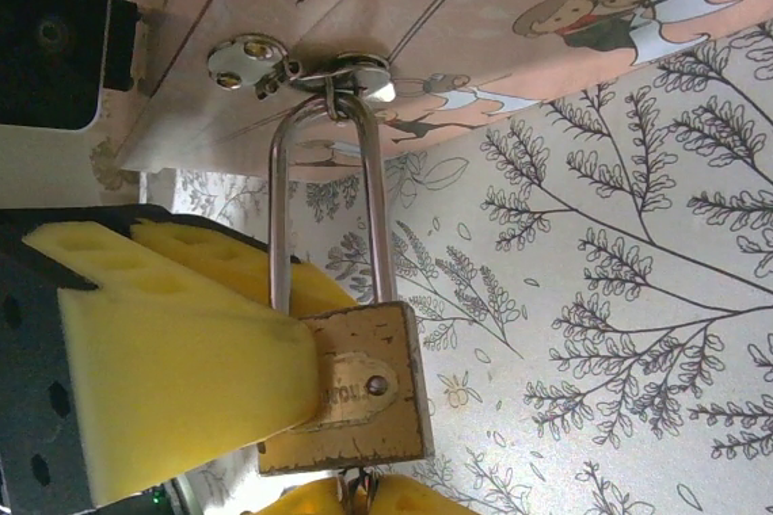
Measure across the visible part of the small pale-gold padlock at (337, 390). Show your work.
Physical size: about 2.5 cm
Edges: (327, 312), (347, 466)
Apparent size = sqrt((347 - 327)^2 + (466 - 312)^2) = 155 px
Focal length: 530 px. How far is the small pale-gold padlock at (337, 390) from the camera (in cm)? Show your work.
Depth = focal length * physical size / apparent size = 530 * 2.5 / 155 = 8.5 cm
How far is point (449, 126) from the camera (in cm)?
14.9
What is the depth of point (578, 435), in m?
0.13
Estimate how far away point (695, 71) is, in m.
0.10
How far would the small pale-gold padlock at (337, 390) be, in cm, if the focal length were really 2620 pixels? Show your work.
Depth = focal length * physical size / apparent size = 2620 * 2.5 / 155 = 42.3 cm
